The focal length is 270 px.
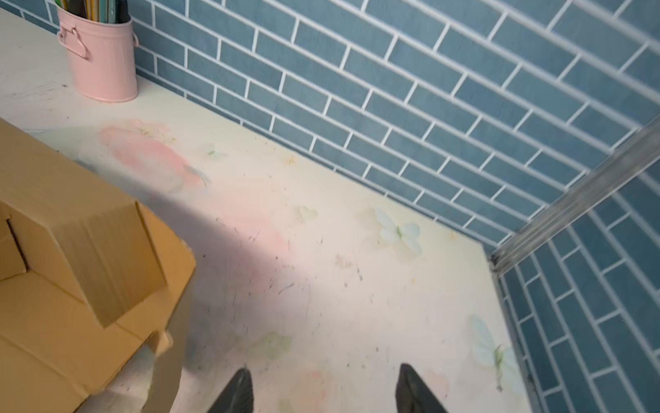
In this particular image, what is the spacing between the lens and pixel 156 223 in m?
0.168

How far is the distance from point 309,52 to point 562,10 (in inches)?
14.33

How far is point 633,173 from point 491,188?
0.652 feet

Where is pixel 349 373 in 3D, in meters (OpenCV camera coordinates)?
(0.023, 0.187, 0.320)

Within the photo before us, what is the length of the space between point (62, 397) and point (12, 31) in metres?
0.653

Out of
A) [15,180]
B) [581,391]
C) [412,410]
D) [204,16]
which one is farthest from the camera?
[204,16]

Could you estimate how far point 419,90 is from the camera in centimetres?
49.2

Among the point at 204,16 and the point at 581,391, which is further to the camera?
the point at 204,16

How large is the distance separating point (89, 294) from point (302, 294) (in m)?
0.254

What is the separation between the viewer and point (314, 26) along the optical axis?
468 mm

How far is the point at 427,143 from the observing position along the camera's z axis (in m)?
0.542

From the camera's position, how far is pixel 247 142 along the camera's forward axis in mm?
550

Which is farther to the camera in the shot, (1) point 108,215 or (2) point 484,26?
(2) point 484,26

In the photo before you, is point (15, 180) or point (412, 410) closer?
point (412, 410)

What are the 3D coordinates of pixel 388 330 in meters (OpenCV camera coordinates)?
(0.082, 0.163, 0.382)

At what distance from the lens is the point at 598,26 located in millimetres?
409

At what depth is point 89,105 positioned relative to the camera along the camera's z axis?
451 millimetres

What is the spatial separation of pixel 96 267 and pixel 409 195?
56.0cm

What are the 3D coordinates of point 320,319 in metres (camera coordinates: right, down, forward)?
(-0.013, 0.139, 0.352)

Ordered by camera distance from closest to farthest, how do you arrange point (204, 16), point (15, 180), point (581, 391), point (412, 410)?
point (412, 410), point (15, 180), point (581, 391), point (204, 16)

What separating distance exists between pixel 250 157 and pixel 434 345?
42.5 cm

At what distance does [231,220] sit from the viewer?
15.95 inches

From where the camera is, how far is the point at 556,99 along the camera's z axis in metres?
0.465
